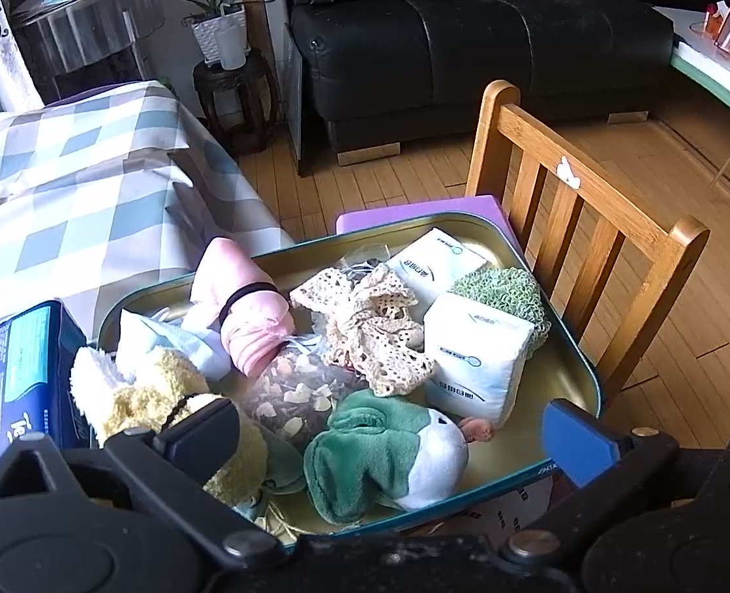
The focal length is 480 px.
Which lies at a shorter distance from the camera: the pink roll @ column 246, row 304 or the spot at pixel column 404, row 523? The spot at pixel column 404, row 523.
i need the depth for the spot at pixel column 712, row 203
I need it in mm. 923 mm.
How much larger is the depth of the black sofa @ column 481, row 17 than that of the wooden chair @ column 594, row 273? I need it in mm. 568 mm.
